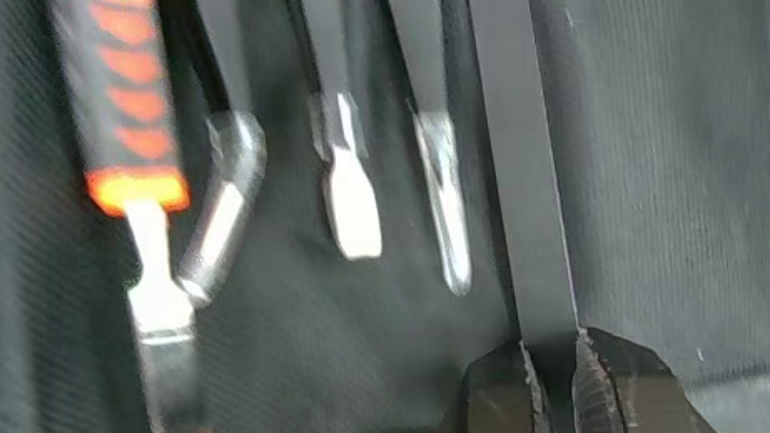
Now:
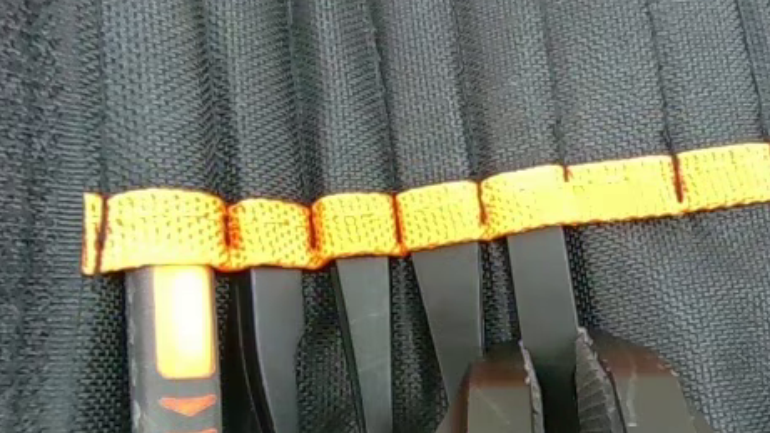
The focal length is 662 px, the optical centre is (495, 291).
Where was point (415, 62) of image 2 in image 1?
out of view
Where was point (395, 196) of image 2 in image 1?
out of view
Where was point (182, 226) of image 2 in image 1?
out of view
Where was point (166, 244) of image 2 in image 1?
out of view
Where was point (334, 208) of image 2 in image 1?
out of view
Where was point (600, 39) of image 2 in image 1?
out of view
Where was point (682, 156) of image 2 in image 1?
out of view
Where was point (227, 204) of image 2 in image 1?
out of view
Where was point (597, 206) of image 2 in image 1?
out of view
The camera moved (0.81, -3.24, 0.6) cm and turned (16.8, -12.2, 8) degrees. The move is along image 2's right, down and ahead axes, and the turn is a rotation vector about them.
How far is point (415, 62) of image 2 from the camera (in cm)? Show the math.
Same point in image 1: out of view, so can't triangulate
Depth: about 10.3 cm
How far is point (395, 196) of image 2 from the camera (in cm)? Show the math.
Same point in image 1: out of view, so can't triangulate
Depth: about 9.9 cm
